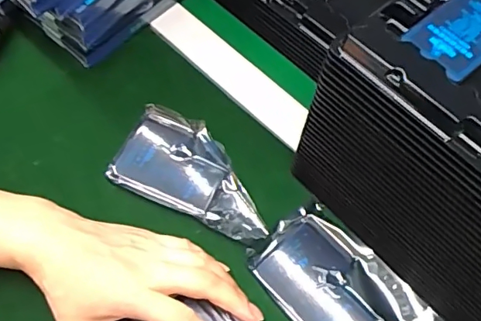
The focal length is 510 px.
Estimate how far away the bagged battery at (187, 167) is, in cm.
43.8
